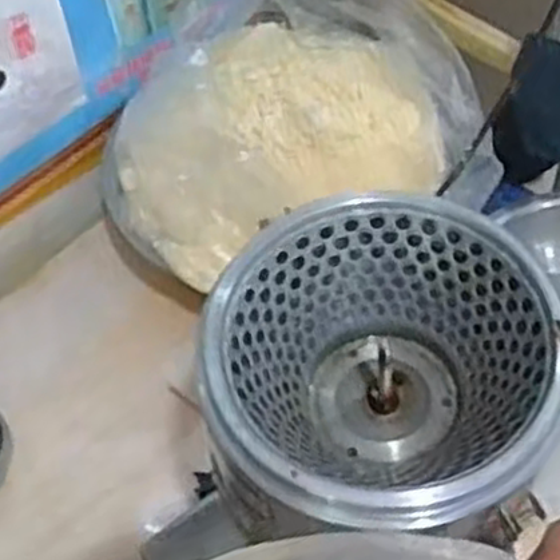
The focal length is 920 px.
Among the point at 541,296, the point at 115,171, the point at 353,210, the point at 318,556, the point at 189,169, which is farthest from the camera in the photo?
the point at 115,171

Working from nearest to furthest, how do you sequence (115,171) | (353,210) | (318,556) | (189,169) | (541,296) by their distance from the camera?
1. (318,556)
2. (541,296)
3. (353,210)
4. (189,169)
5. (115,171)

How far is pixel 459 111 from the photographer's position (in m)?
1.05

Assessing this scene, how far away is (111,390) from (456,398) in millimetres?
504

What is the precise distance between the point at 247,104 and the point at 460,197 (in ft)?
0.85

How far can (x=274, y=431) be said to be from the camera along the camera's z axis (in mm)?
587

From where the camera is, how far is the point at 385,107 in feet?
3.51

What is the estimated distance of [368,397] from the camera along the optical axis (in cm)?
65.9

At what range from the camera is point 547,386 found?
1.858 feet

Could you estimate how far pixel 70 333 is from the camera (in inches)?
43.81

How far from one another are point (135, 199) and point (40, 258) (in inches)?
7.52

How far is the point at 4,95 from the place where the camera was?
103.8 centimetres

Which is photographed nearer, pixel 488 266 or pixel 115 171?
pixel 488 266

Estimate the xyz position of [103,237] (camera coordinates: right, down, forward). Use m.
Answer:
(-0.216, -0.054, 1.167)

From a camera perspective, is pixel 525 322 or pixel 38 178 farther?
pixel 38 178

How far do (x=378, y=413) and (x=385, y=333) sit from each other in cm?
5.9

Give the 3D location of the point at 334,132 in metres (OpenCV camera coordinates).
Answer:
(0.061, -0.163, 1.015)

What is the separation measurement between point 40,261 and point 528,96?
2.044ft

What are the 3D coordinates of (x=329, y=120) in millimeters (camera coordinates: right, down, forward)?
(55, -178, 1022)

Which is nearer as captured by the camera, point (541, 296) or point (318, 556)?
point (318, 556)

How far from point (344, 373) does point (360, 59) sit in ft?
1.86

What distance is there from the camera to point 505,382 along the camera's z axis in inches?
23.96

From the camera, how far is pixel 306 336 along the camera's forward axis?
0.67 meters
